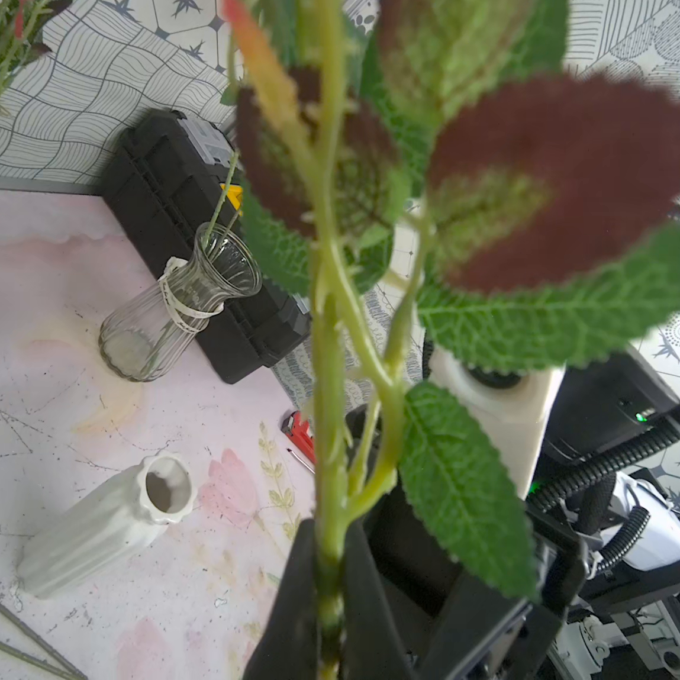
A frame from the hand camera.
Any idea how wide the white ribbed vase is in cm? Use a full sentence.
Answer: The width across the white ribbed vase works out to 5.3 cm.
What's the distance from my viewpoint to the white ribbed vase in cm? Use a full sentence.
Answer: The distance between the lens and the white ribbed vase is 28.1 cm.
